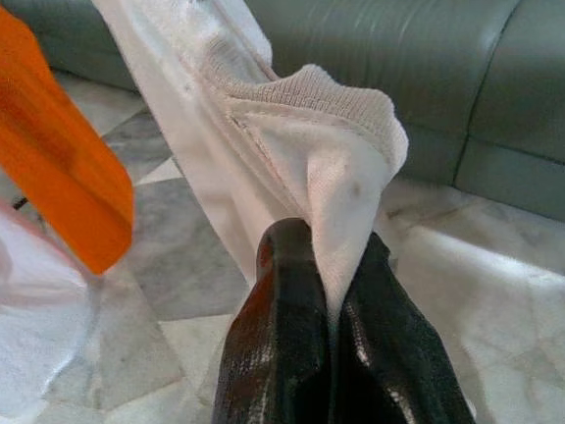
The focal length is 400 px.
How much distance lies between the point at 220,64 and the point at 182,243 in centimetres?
96.0

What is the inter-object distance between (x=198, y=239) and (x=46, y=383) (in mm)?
446

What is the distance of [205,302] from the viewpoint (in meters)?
0.912

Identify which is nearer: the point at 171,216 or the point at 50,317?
the point at 50,317

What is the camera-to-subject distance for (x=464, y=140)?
2.701 feet

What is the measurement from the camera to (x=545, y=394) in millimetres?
699

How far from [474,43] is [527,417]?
0.664m

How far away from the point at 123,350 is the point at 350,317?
0.937 meters

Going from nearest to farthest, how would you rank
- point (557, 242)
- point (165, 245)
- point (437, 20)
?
point (437, 20), point (557, 242), point (165, 245)

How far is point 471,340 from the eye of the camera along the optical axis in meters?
0.787

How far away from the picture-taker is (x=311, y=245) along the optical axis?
0.229 ft

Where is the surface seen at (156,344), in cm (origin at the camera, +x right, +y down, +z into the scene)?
(-27.4, 29.0, 86.9)

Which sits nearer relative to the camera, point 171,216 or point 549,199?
point 549,199

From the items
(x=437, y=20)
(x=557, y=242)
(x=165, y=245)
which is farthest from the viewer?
(x=165, y=245)

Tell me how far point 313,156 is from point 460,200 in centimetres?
99.7

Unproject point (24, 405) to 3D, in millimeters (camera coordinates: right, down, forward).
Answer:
(-537, 403, 831)

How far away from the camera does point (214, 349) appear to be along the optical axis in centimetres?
84.1

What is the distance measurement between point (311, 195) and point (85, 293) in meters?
0.965

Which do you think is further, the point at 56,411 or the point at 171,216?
the point at 171,216

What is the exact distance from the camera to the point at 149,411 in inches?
30.94

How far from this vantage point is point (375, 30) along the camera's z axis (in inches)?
30.05

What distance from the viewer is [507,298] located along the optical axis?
823 mm

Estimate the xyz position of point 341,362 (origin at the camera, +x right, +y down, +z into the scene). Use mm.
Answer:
(9, 23, 60)
